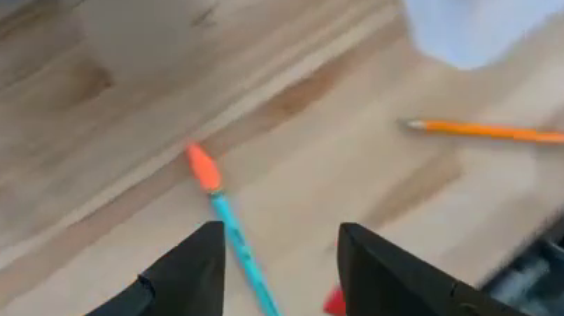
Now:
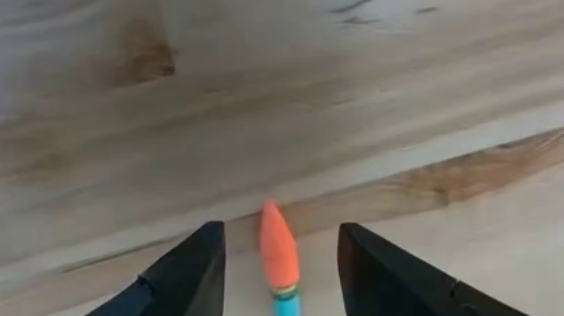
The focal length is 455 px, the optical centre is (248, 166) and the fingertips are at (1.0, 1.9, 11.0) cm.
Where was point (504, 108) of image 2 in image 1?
[308, 50]
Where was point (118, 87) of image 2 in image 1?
[83, 102]
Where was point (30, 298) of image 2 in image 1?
[64, 246]
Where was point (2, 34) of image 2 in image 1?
[6, 91]
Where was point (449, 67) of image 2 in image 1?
[270, 35]
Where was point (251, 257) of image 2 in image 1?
[190, 179]
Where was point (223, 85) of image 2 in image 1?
[146, 81]
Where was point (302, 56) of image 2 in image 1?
[185, 52]
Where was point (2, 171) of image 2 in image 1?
[27, 171]
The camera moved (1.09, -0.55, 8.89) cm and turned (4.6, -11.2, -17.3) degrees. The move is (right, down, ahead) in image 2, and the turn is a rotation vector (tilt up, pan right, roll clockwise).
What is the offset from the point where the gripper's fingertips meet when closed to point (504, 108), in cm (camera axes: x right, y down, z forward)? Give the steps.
Same point in image 1: (308, 50)
Lens distortion: small
Without the rotation = (308, 50) rotated by (-4.6, 11.2, 17.3) degrees = (427, 120)
Disparity in x = 427 - 504 = -77 px
Pixels from centre = 427 - 248 = 179 px
Depth = (focal length * move right - pixels from centre * move ahead) / disparity = (455 * 1.09 - 179 * 8.89) / (-77) = (495.95 - 1591.31) / (-77) = -1095.36 / (-77) = 14.2 cm
Right of the camera = (x - centre x) * depth / focal length = (504 - 248) * 14.2 / 455 = 8.0 cm
Down from the camera = (y - centre y) * depth / focal length = (108 - 166) * 14.2 / 455 = -1.8 cm
From the fingertips = (right, down, depth) - fingertips = (8.0, -1.8, 14.2) - (1.0, 1.9, 11.0) = (7.0, -3.7, 3.2) cm
If I closed now, would that point be between the fingertips? no
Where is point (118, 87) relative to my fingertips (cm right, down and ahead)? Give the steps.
Same point in image 1: (83, 102)
Lens distortion: small
Without the rotation = (83, 102) rotated by (-4.6, 11.2, 17.3) degrees = (197, 110)
Disparity in x = 197 - 118 = 79 px
Pixels from centre = 197 - 248 = -51 px
Depth = (focal length * move right - pixels from centre * move ahead) / disparity = (455 * 1.09 - (-51) * 8.89) / 79 = (495.95 - (-453.39)) / 79 = 949.34 / 79 = 12.0 cm
Right of the camera = (x - centre x) * depth / focal length = (118 - 248) * 12.0 / 455 = -3.4 cm
Down from the camera = (y - centre y) * depth / focal length = (87 - 166) * 12.0 / 455 = -2.1 cm
From the fingertips = (right, down, depth) - fingertips = (-3.4, -2.1, 12.0) - (1.0, 1.9, 11.0) = (-4.4, -4.0, 1.0) cm
If I closed now, would that point be between the fingertips? no
